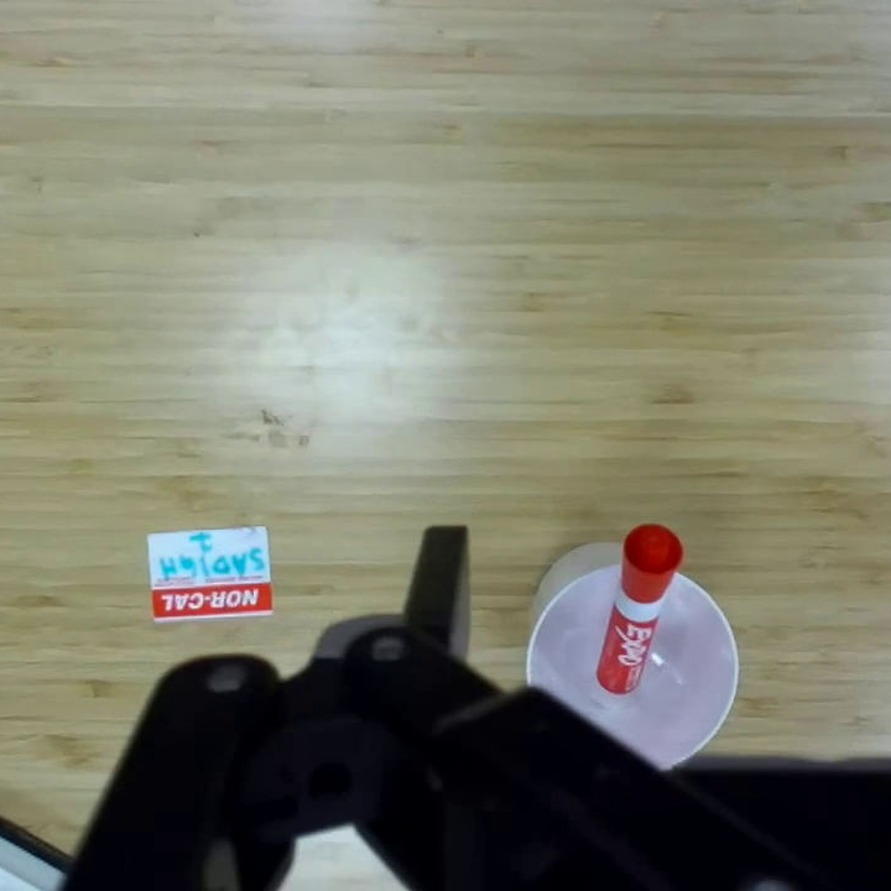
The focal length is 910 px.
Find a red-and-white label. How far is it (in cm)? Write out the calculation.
Position in the image: (207, 561)
Edges: (150, 577), (269, 570)
Apparent span = √((269 − 150)² + (577 − 570)²) = 119 px
Actual span ≈ 5.0 cm
Depth = focal length × actual span / apparent span = 910 × 5.0 / 119 = 38.2 cm
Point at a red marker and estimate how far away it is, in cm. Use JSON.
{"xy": [652, 548], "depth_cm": 27.5}
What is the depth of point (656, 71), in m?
0.39
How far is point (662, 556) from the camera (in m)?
0.28
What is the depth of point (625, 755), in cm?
8.9
